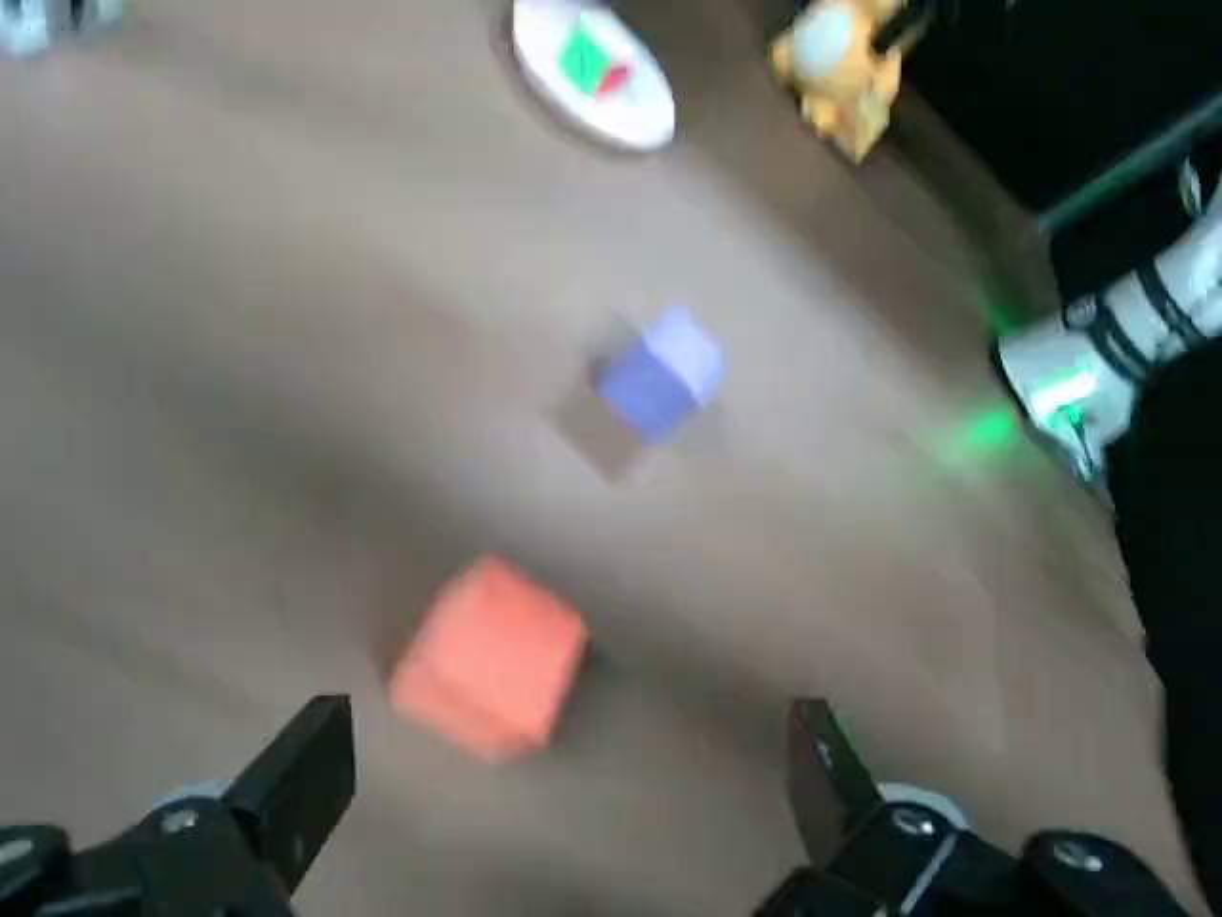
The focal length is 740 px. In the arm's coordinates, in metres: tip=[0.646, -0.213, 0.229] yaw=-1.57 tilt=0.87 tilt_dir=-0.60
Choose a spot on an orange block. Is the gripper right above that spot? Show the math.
Orange block: at (489, 656)
Where the gripper would land: (307, 816)
Error right in the image: about 0.054 m
Error up in the image: about 0.066 m
Image right, in the arm's axes = (cos(yaw), sin(yaw)) = (cos(-1.57), sin(-1.57)) = (0.001, -1.000)
Image up, in the arm's axes = (-sin(yaw), cos(yaw)) = (1.000, 0.001)
Move = error right * image right + error up * image up = 0.054 * (0.001, -1.000) + 0.066 * (1.000, 0.001) = (0.066, -0.054) m
Target = tip + move = (0.646, -0.213) + (0.066, -0.054) = (0.712, -0.267) m
Length of the move = sqrt(0.066^2 + (-0.054)^2) = 0.085 m
Lined up (within 0.02 m)? 0.085 >= 0.02, so no
